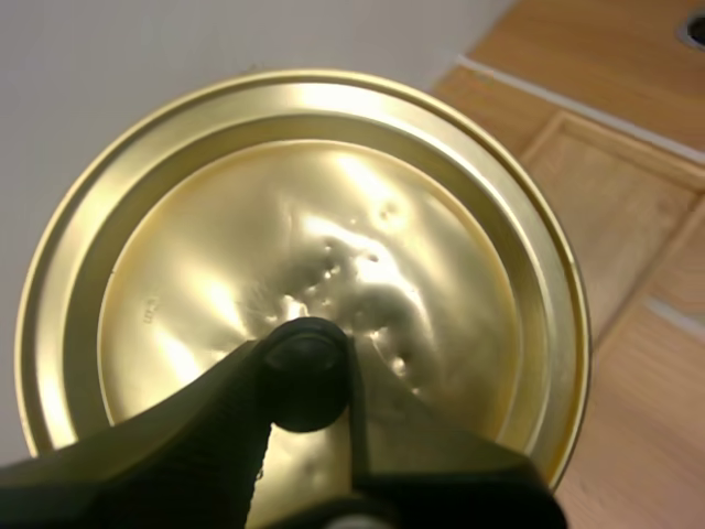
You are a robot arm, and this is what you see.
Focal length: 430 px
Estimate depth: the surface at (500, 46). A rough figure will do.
The camera is 52 centimeters from the surface at (500, 46).
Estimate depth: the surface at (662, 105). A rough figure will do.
The camera is 45 centimeters from the surface at (662, 105).
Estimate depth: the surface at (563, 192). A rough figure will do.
The camera is 41 centimeters from the surface at (563, 192).
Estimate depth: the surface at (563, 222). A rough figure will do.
The camera is 40 centimeters from the surface at (563, 222).
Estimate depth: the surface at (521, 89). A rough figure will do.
The camera is 49 centimeters from the surface at (521, 89).
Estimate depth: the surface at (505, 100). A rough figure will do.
The camera is 49 centimeters from the surface at (505, 100).
